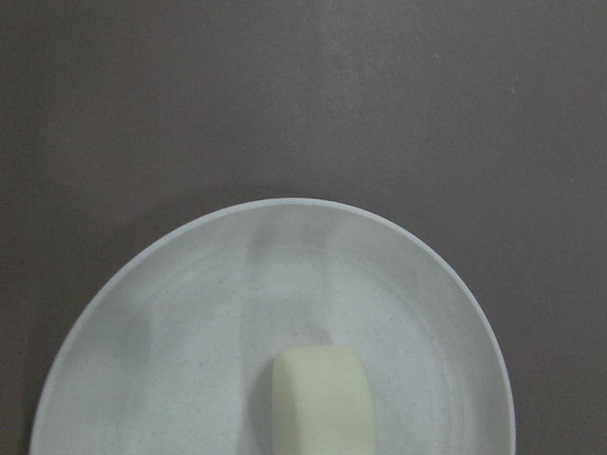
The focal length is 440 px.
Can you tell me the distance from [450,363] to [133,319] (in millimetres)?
155

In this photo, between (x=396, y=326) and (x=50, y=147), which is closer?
(x=50, y=147)

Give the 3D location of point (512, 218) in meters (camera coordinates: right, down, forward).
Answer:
(0.124, -0.007, 0.263)

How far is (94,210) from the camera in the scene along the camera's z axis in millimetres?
202

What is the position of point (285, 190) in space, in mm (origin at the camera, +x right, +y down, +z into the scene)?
(-9, -21, 228)

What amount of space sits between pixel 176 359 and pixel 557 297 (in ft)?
0.720

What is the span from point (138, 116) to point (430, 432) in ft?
0.700

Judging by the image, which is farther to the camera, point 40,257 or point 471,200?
point 471,200

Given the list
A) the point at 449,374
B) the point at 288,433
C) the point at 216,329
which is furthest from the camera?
the point at 449,374

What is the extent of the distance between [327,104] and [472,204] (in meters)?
0.102

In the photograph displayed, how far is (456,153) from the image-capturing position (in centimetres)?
25.9

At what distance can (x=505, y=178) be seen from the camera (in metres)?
0.266

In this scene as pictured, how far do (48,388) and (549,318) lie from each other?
10.19 inches

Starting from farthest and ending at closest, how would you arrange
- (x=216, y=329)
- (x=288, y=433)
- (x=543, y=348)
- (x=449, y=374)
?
(x=543, y=348), (x=449, y=374), (x=216, y=329), (x=288, y=433)

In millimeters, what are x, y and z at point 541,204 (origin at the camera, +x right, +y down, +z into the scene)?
(145, -16, 270)

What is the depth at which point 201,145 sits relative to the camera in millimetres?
219

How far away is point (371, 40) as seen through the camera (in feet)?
0.835

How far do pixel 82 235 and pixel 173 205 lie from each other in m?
0.042

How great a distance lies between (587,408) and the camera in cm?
25.8

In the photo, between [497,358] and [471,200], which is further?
[471,200]

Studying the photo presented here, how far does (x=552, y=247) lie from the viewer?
26.8 centimetres

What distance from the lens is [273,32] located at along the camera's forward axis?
0.239m

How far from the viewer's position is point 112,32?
21.5 cm
